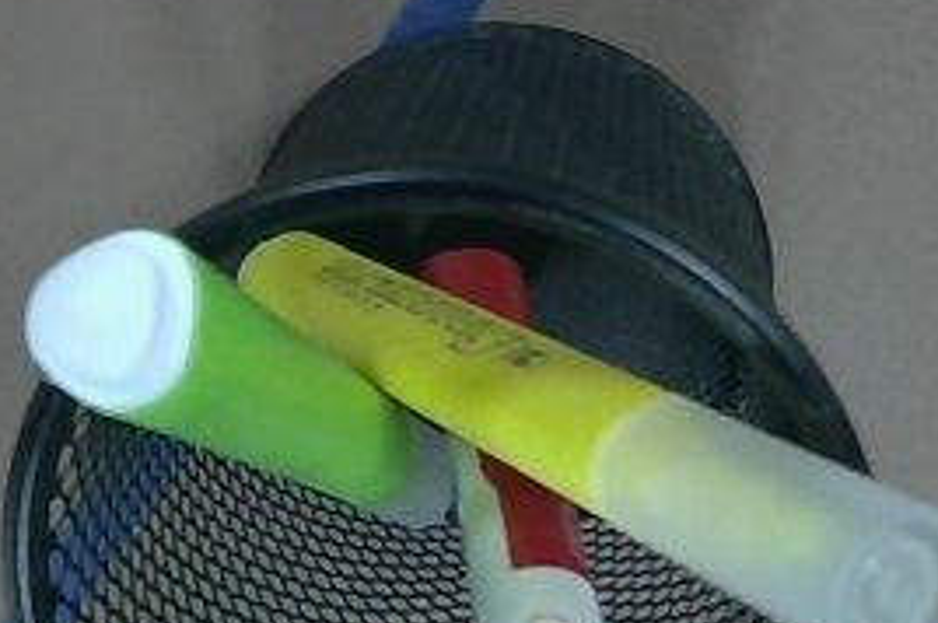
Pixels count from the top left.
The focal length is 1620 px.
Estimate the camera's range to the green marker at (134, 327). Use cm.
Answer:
About 13.5 cm.
